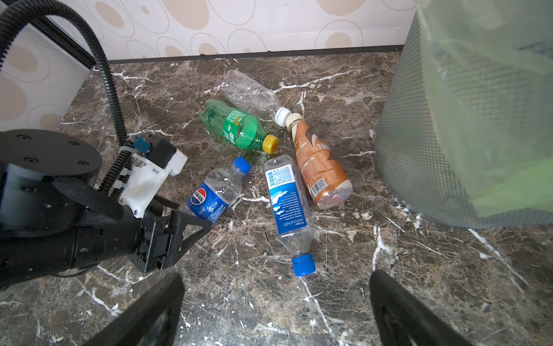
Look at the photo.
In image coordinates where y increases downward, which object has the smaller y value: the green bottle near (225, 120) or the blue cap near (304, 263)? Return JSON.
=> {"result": "the green bottle"}
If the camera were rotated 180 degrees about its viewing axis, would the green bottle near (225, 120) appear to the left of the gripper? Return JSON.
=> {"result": "no"}
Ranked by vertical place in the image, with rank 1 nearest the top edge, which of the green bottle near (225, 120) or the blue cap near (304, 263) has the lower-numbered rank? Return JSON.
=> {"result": "the green bottle"}
